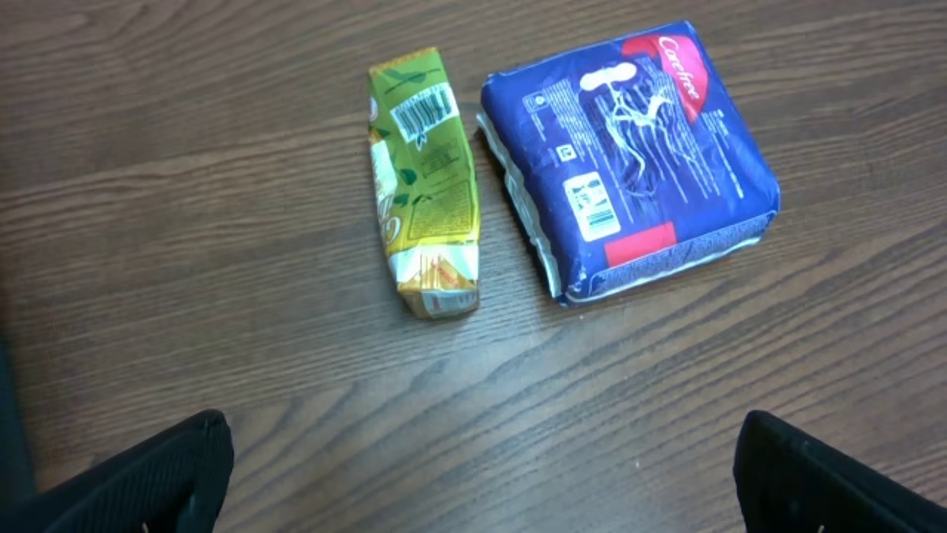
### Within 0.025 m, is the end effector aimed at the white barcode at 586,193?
No

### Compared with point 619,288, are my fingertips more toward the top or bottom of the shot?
Bottom

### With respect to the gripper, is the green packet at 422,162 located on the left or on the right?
Left

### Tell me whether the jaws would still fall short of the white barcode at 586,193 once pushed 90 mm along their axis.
Yes

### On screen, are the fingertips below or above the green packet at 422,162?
Below

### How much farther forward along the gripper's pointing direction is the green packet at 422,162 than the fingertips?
0.167 m

